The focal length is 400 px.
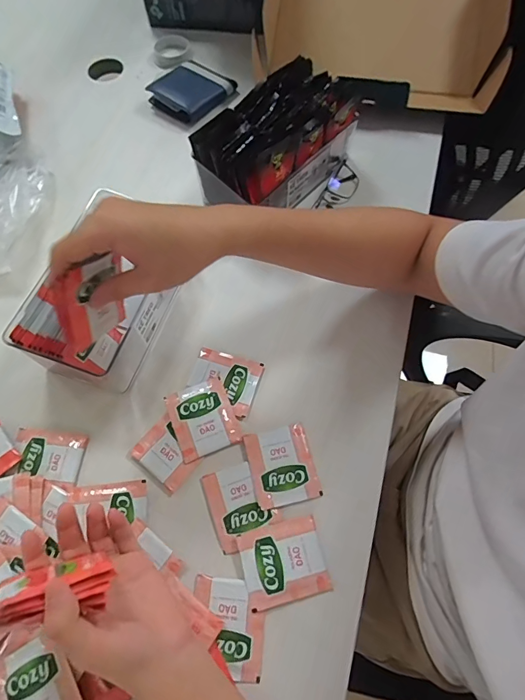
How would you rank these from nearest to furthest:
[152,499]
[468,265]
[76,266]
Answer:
1. [76,266]
2. [468,265]
3. [152,499]

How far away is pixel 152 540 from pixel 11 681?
15.0 centimetres

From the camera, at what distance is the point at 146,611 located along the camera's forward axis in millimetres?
322

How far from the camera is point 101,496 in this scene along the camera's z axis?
0.399 m

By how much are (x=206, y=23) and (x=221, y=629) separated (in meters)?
0.890

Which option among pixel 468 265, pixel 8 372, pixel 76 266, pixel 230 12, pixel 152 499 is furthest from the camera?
pixel 230 12

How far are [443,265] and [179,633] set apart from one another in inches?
15.10

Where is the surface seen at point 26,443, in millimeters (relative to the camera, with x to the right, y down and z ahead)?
(-250, 99, 427)

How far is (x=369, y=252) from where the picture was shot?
15.26 inches

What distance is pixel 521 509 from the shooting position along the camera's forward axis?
1.055 ft

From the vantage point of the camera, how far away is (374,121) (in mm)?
598

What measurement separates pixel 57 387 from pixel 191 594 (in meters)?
0.259

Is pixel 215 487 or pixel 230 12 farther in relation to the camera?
pixel 230 12

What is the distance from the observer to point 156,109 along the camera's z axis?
63.2cm

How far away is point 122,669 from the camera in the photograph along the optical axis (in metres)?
0.284

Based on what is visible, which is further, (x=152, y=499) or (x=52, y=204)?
(x=52, y=204)

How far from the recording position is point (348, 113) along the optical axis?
1.673ft

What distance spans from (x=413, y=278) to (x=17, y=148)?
591 mm

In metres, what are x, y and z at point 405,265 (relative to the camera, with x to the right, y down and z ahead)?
(0.143, -0.084, 0.402)

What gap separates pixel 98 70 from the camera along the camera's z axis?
68.4 cm

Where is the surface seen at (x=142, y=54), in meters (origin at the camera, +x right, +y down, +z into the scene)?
(-0.208, -0.513, 0.701)

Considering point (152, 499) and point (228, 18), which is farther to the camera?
point (228, 18)

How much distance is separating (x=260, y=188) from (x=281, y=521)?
1.203ft
